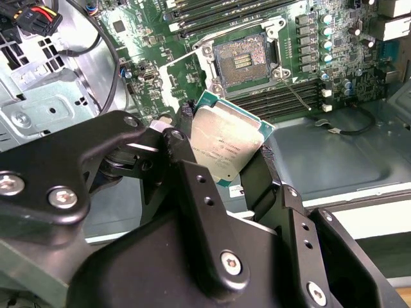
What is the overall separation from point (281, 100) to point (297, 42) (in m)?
0.07

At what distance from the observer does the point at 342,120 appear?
0.995ft

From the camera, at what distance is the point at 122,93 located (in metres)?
0.33

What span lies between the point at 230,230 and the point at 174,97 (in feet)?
0.88

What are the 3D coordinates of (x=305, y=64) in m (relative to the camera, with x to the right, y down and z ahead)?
(0.115, -0.101, 0.289)

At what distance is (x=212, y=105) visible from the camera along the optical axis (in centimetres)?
14.7

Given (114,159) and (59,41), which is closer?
(114,159)

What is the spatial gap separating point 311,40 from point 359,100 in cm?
10.4

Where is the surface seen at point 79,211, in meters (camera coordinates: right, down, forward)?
(-0.031, 0.015, 0.063)

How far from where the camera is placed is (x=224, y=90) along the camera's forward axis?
1.017 feet

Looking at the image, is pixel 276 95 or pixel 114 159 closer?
pixel 114 159

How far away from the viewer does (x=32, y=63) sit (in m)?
0.26

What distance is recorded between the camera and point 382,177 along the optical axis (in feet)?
0.74

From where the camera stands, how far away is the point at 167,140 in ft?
0.36

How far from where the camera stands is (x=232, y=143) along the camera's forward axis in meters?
0.15

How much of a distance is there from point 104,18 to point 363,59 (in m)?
0.29

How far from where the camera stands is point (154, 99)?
322 mm

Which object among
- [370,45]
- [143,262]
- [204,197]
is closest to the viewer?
[143,262]

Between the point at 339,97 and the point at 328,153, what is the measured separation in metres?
0.09

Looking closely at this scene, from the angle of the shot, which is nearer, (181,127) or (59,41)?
(181,127)

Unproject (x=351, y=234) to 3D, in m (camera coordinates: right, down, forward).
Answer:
(0.136, 0.075, 0.233)

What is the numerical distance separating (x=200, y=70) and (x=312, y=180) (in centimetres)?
17.5

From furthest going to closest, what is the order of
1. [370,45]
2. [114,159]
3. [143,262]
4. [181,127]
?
[370,45] > [181,127] > [114,159] > [143,262]
